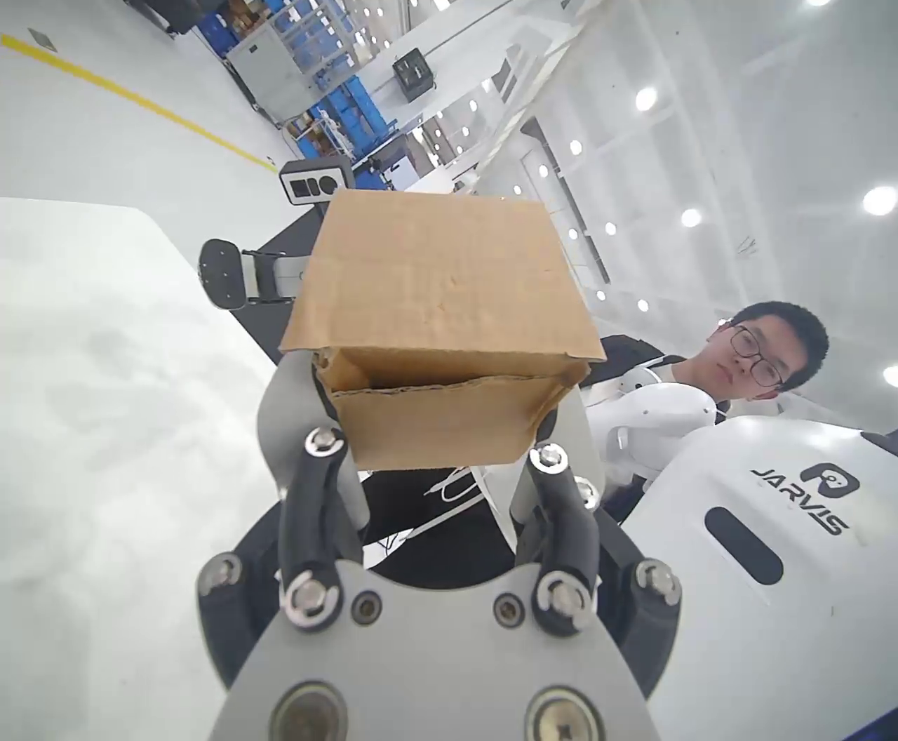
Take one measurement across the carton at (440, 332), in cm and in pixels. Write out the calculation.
Real size ≈ 8.8 cm
Edges: (287, 326), (600, 340)
Apparent size = √((600 − 287)² + (340 − 326)²) = 313 px
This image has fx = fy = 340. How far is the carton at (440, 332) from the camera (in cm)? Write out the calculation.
Depth = focal length × real size ÷ apparent size = 340 × 8.8 ÷ 313 = 9.6 cm
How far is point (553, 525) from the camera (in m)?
0.076
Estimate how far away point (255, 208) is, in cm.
269.1
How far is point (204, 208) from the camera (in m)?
1.998
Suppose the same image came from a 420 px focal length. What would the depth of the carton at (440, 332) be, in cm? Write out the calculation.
Depth = focal length × real size ÷ apparent size = 420 × 8.8 ÷ 313 = 11.8 cm
